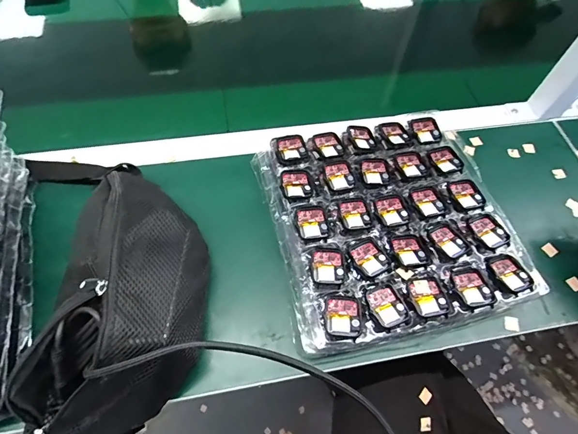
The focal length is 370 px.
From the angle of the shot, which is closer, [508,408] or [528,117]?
[528,117]

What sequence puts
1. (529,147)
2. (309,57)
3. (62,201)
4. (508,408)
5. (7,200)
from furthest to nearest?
(508,408), (309,57), (529,147), (62,201), (7,200)

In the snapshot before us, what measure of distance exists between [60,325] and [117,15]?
1.227 m

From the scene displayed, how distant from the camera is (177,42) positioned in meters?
1.216

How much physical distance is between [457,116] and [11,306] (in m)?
0.640

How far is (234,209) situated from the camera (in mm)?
474

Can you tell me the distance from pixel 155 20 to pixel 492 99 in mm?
1009

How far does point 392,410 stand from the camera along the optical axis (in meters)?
0.464

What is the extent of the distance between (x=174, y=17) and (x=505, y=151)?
41.68 inches

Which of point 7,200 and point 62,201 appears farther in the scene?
point 62,201

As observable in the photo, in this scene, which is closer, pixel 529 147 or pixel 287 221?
pixel 287 221

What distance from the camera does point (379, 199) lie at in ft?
1.461

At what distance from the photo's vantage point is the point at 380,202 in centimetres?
44.0

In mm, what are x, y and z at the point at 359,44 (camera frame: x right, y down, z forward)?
(172, -420, 892)

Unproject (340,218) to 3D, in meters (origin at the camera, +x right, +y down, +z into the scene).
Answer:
(0.060, 0.001, 0.430)

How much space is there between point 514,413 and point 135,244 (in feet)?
3.878

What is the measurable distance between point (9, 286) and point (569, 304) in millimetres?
627

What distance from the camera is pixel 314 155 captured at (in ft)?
1.567

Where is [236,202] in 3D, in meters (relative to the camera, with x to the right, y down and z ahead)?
(-0.068, -0.019, 0.477)

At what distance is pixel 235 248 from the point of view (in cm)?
45.7

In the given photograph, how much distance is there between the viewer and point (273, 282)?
434 mm

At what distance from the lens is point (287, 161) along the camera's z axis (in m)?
0.461

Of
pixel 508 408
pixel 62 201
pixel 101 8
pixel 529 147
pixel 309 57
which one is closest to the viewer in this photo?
pixel 62 201
